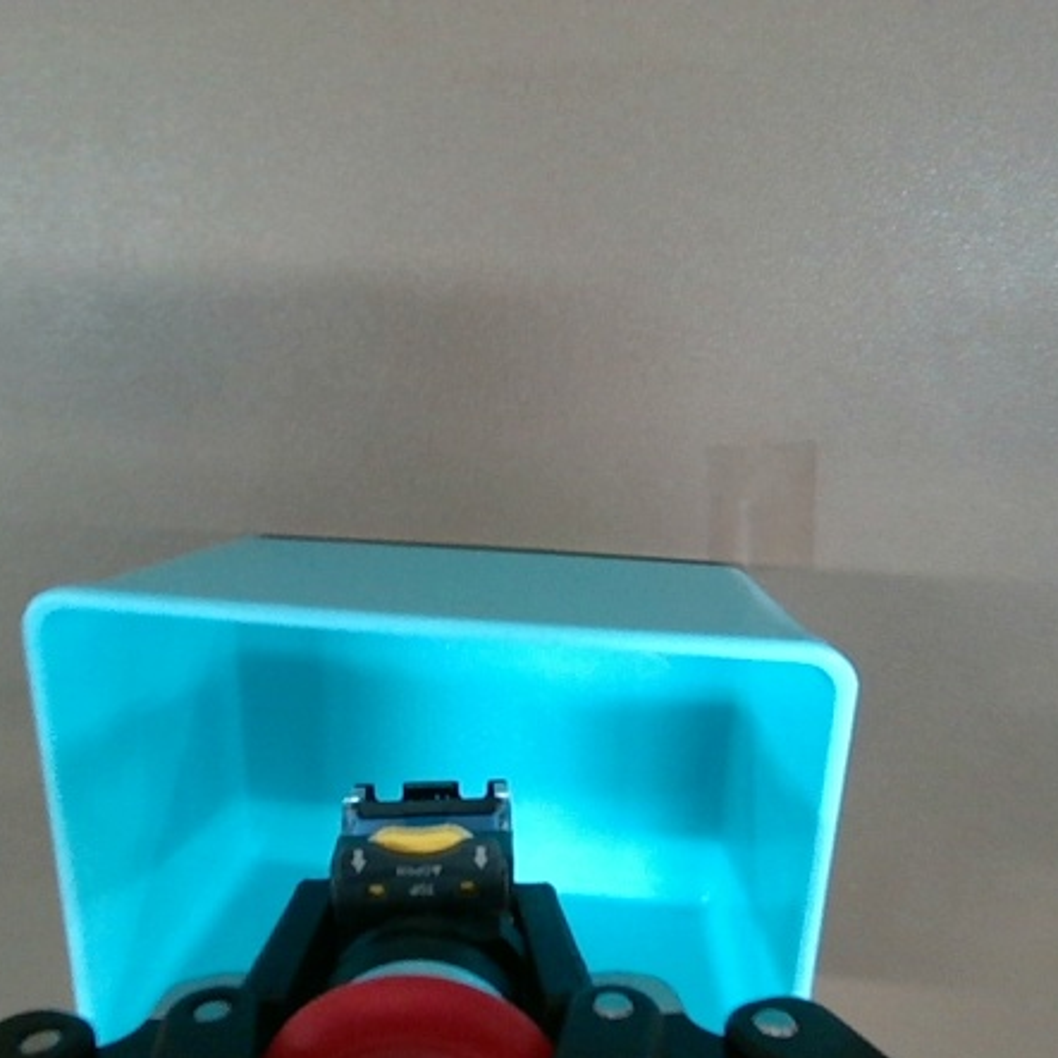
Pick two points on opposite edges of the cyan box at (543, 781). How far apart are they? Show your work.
Real size ≈ 14.3 cm
Opposite edges: (49, 791), (842, 776)
Apparent size = √((842 − 49)² + (791 − 776)²) = 793 px
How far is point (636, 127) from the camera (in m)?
0.192
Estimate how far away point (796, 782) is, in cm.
17.1
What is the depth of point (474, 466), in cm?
21.8
